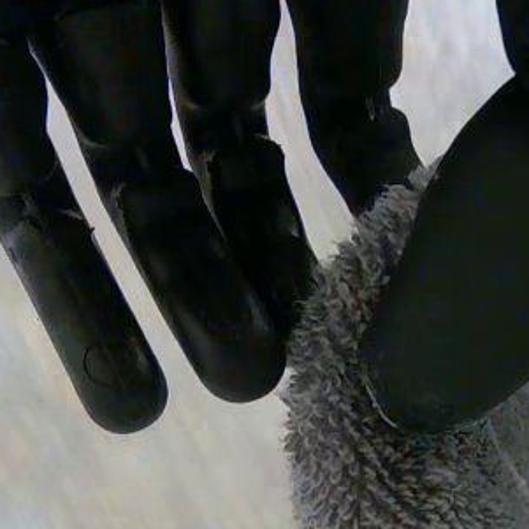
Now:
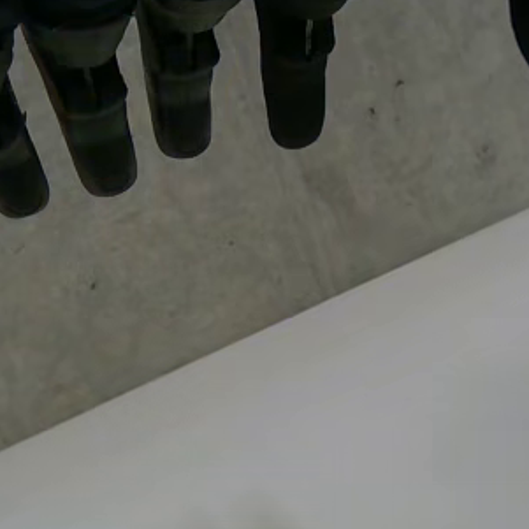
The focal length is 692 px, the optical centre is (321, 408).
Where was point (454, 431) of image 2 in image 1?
out of view
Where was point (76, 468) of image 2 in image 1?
out of view
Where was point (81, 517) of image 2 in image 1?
out of view
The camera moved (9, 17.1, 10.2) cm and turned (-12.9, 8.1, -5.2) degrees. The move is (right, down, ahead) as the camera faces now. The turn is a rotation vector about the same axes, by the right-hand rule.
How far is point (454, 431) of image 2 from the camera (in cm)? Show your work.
Match in image 1: out of view, so can't triangulate
Depth ≈ 35.4 cm
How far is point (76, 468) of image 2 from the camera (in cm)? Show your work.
Match in image 1: out of view, so can't triangulate
Depth ≈ 49.8 cm
